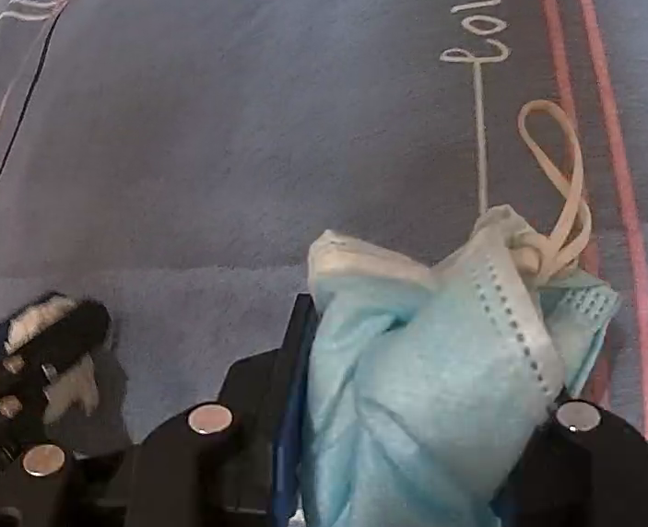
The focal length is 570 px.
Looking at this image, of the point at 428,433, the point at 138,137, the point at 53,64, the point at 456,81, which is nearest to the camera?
the point at 428,433

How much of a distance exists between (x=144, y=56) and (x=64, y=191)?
0.08 meters

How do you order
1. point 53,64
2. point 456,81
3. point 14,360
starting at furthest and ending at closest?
point 53,64 → point 456,81 → point 14,360

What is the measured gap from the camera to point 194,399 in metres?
0.19

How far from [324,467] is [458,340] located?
30mm

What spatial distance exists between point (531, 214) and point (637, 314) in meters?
0.04

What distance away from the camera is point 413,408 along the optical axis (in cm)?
8.6

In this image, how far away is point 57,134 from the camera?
292 mm

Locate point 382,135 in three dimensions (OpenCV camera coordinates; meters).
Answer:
(0.020, -0.045, 0.198)

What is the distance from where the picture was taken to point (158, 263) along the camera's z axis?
8.66 inches

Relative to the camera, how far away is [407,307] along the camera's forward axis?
9.9cm

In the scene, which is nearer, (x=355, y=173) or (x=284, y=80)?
(x=355, y=173)

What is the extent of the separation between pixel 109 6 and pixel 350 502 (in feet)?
1.13

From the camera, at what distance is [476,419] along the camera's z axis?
0.08m

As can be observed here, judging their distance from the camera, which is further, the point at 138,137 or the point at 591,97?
the point at 138,137

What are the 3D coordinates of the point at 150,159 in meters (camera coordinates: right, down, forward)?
(-0.079, -0.045, 0.247)

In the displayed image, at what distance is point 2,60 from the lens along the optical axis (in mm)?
361

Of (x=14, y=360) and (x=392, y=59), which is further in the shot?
(x=392, y=59)

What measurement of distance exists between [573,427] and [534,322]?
0.02 metres

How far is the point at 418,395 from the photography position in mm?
87

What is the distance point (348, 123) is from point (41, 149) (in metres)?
0.19

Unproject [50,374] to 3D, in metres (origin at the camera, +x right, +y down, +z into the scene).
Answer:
(-0.093, 0.040, 0.176)

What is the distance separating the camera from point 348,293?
103mm
